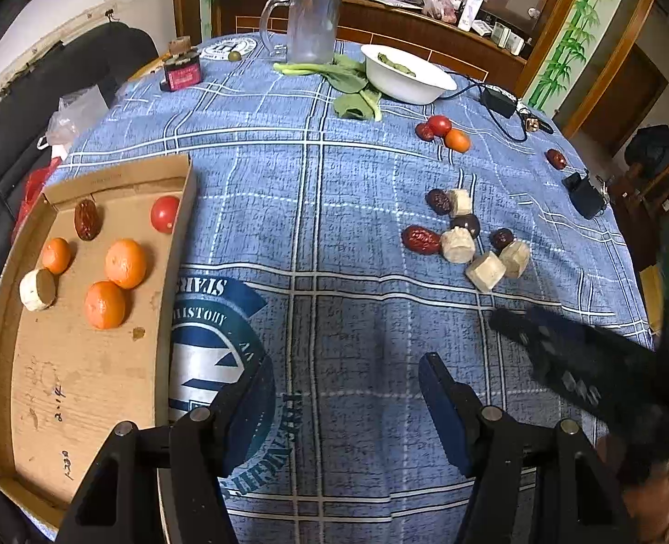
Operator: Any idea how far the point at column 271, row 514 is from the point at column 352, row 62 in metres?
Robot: 0.552 m
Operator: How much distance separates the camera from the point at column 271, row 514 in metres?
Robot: 0.123 m
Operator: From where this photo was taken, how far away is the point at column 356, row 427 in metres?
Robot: 0.157 m
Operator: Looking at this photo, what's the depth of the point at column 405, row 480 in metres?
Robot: 0.143 m
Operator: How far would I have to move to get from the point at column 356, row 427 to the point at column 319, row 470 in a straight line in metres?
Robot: 0.037 m
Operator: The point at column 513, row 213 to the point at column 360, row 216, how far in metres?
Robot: 0.163 m
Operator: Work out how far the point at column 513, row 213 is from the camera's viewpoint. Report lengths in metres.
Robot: 0.246 m
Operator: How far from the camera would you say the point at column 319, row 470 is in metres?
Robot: 0.142 m
